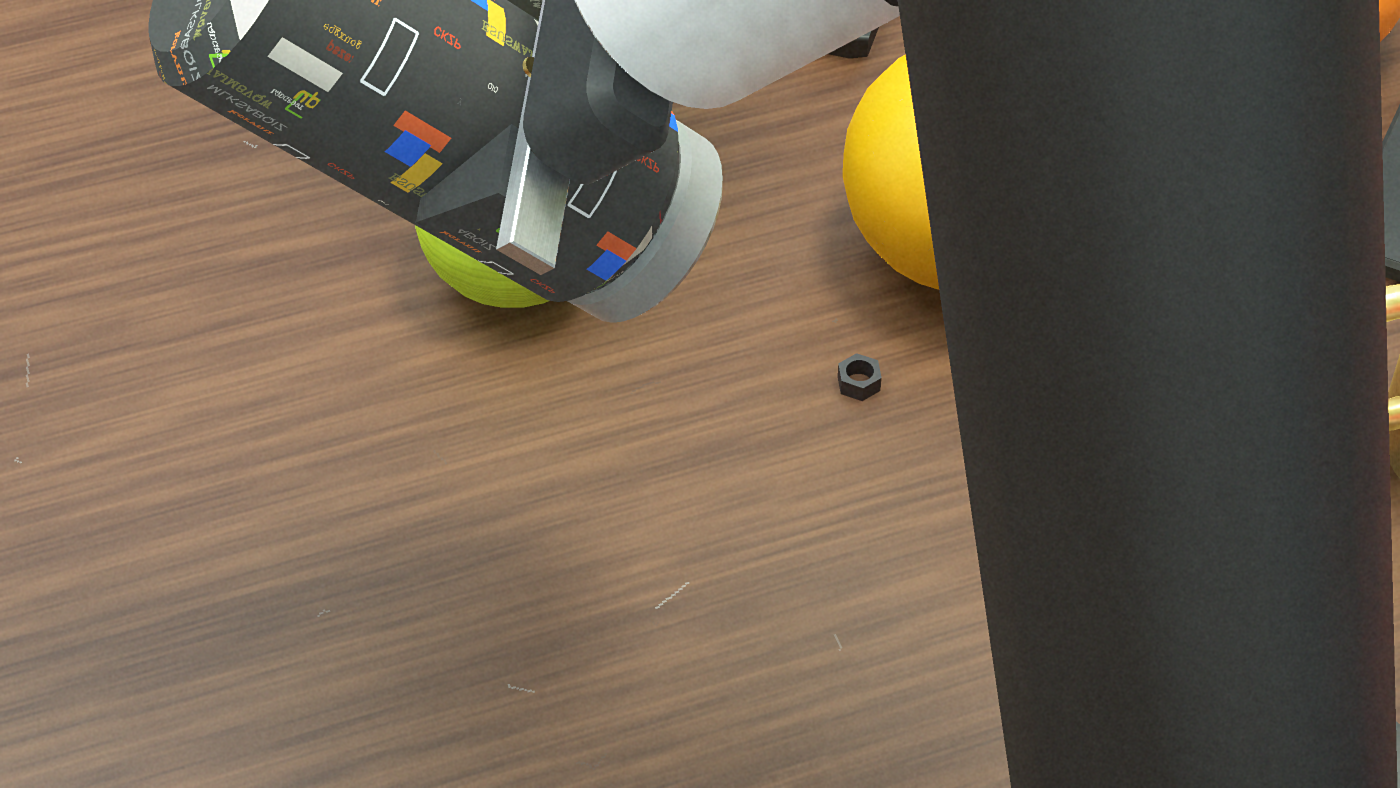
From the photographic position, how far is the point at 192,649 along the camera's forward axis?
796 millimetres

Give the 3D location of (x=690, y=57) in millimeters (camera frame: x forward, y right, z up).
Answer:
(599, -2, 75)

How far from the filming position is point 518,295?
2.817 feet

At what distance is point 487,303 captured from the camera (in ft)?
2.849

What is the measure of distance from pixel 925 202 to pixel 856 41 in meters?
0.135

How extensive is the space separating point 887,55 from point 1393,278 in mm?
196

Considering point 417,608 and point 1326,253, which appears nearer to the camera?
point 1326,253

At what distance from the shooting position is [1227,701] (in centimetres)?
48.0

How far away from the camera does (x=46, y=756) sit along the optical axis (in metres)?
0.771

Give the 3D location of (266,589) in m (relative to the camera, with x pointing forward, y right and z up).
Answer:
(0.810, -0.130, -0.059)

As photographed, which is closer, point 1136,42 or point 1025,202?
point 1136,42

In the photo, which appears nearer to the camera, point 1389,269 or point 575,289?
point 575,289

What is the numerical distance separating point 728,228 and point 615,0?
0.316 metres

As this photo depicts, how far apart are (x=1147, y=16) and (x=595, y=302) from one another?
32.5cm

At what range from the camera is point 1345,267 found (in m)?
0.437

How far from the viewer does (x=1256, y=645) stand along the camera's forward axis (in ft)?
1.553

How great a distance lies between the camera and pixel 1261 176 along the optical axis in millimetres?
416
